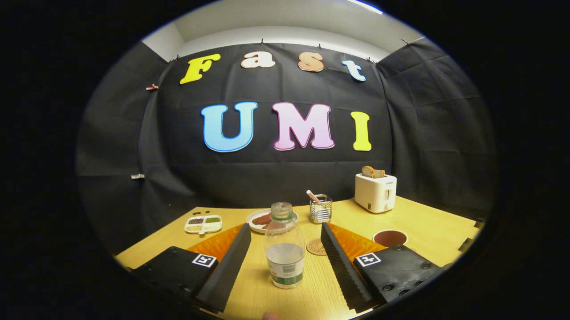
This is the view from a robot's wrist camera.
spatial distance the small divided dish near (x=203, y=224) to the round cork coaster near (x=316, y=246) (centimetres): 41.2
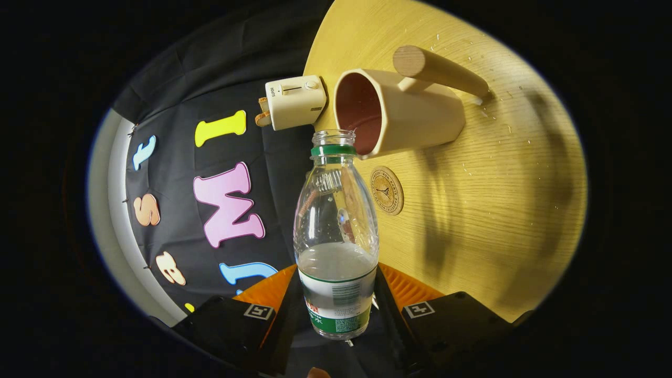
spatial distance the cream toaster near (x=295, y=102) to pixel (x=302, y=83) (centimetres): 7.8
